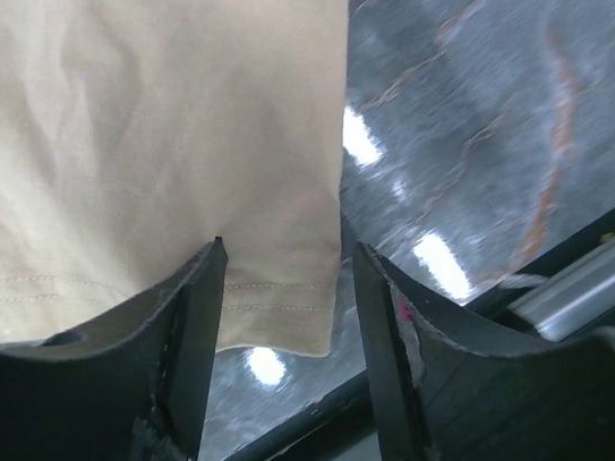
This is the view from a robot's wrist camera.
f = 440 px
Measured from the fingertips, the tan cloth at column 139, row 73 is 76 mm away.
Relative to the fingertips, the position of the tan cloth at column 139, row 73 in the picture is higher.
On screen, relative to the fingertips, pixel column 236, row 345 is lower.
